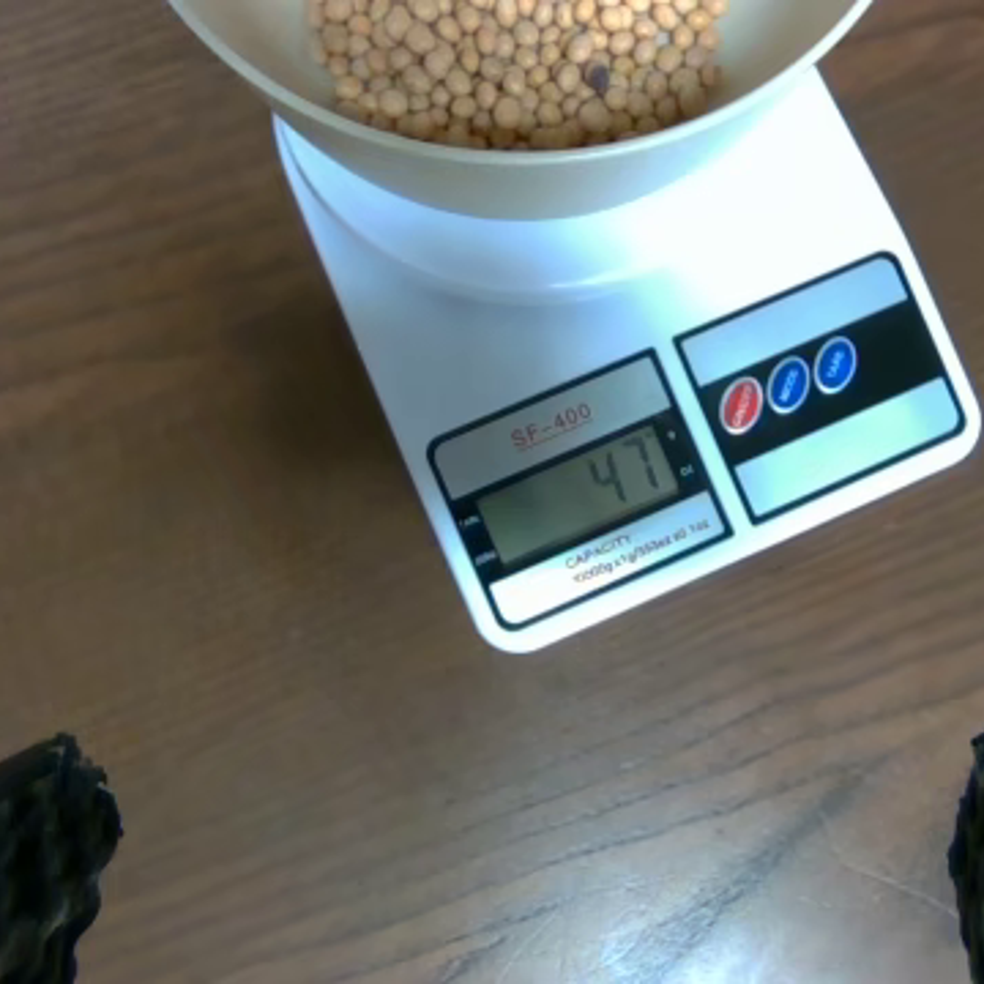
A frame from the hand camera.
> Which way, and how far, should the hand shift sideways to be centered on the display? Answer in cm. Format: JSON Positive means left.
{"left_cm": -1.7}
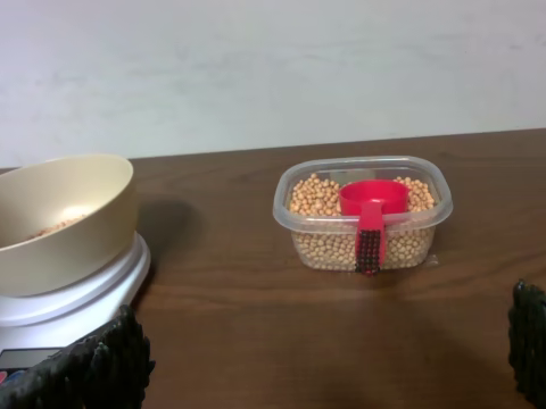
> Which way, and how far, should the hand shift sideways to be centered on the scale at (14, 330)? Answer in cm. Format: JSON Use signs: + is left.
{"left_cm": 24.4}
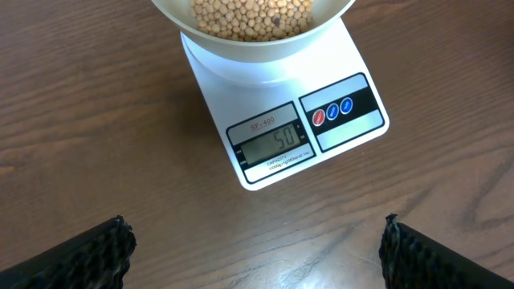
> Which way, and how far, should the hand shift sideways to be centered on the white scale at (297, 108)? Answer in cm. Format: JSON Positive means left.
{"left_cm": -3.6}
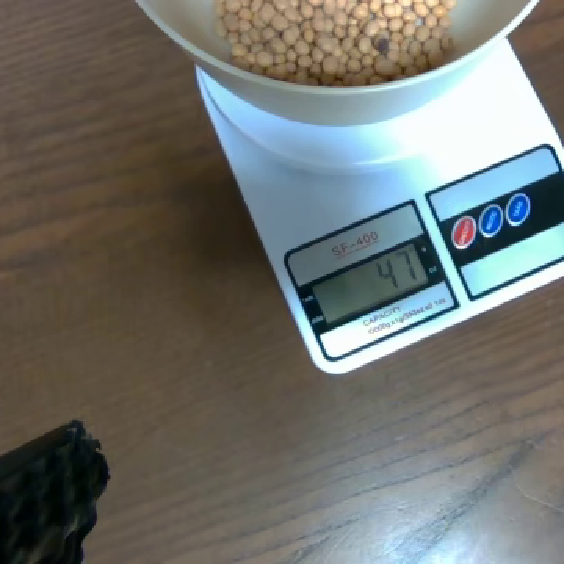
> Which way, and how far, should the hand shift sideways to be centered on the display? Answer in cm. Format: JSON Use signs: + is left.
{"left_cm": -1.4}
